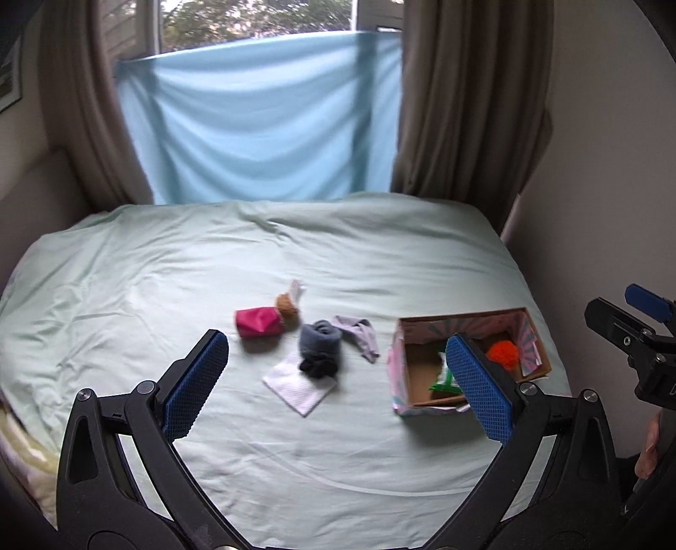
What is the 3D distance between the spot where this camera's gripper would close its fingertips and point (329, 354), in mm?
380

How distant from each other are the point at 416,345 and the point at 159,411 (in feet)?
1.760

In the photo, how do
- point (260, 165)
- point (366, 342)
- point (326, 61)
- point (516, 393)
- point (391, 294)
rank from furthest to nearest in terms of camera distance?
point (260, 165)
point (326, 61)
point (391, 294)
point (366, 342)
point (516, 393)

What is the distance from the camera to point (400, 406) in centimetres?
41.8

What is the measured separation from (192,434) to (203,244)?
56.5 cm

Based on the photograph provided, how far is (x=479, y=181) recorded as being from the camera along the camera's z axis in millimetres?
916

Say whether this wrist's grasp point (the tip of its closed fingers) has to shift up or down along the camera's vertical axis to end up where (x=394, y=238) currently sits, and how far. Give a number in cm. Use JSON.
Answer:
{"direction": "up", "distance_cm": 9.7}

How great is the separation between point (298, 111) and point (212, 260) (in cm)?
64.7

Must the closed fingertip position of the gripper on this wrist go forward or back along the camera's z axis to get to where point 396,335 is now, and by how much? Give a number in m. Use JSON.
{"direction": "forward", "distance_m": 0.344}

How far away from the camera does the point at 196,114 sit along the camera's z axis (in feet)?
2.799

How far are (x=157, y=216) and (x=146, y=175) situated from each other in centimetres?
36.4

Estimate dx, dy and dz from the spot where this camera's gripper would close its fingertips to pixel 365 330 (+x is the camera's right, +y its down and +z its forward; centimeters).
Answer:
(5.8, 12.0, 41.9)

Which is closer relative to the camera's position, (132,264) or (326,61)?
(132,264)

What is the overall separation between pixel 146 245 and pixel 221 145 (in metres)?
0.526

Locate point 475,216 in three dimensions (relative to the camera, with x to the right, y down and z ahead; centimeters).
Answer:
(48.0, -15.0, 81.9)

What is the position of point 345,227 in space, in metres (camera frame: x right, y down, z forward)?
(0.021, -0.098, 0.790)

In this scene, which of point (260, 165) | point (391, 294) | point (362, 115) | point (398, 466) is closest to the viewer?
point (398, 466)

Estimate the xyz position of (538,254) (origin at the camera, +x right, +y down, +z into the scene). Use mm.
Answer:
(740, -20, 761)

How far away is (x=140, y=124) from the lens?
0.824 m

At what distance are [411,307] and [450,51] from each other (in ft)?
2.431

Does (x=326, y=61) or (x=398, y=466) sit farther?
(x=326, y=61)

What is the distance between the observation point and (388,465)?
1.164 ft

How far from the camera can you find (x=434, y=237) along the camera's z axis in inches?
30.79

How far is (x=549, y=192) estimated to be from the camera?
0.678 m

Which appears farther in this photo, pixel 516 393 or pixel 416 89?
pixel 416 89

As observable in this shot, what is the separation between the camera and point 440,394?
17.59 inches

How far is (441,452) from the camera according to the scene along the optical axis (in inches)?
14.27
